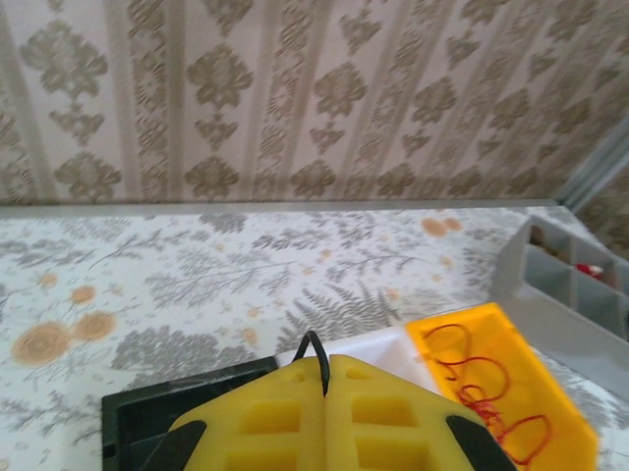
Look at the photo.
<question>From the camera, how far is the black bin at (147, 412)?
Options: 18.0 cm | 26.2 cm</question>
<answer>26.2 cm</answer>
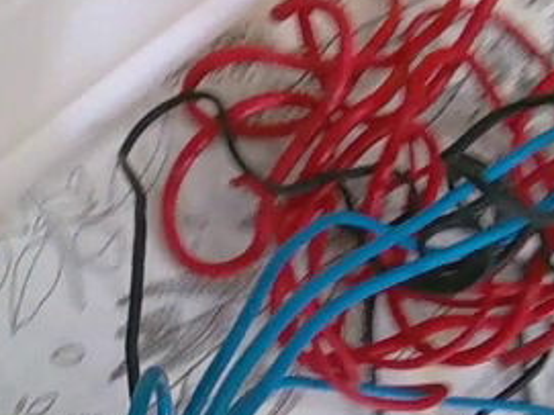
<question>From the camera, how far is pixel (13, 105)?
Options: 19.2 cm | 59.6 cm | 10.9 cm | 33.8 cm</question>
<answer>10.9 cm</answer>
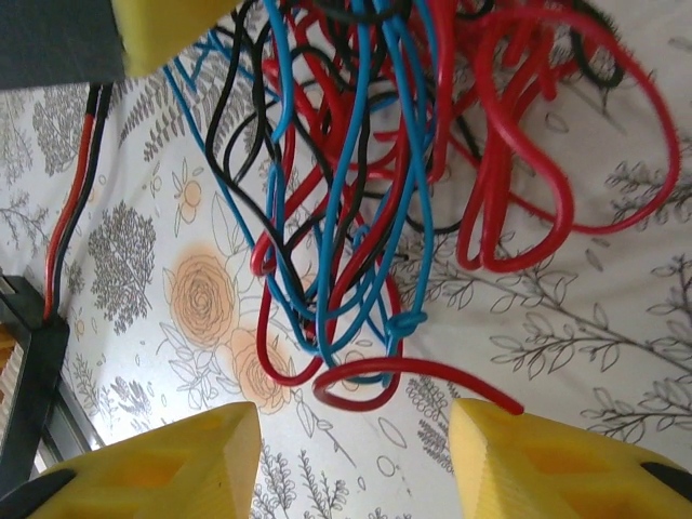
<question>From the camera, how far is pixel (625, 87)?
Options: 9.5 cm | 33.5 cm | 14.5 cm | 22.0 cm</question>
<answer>9.5 cm</answer>
